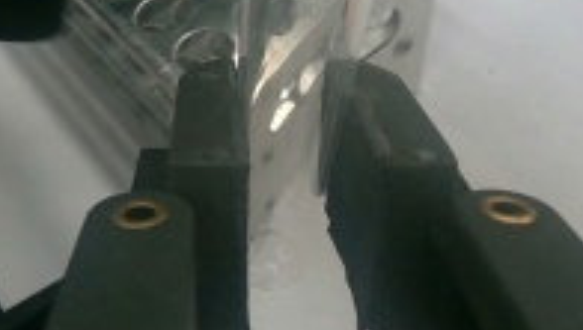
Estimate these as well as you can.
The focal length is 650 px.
Is the point at (364, 179) nearer than 0.04 metres to the camera or not?
no
What distance separates the point at (328, 96) from the camera, in metres? Number only.
0.083
Determine whether the point at (316, 123) or the point at (581, 283) is closer to the camera.
point at (581, 283)
Which of these two is further from the camera: the point at (519, 108), the point at (319, 75)?
point at (519, 108)
Checking: how far is the point at (316, 123) from the point at (581, 283), in metres? Number only.
0.036
Depth reading at the point at (423, 316), in metres? Number only.
0.086
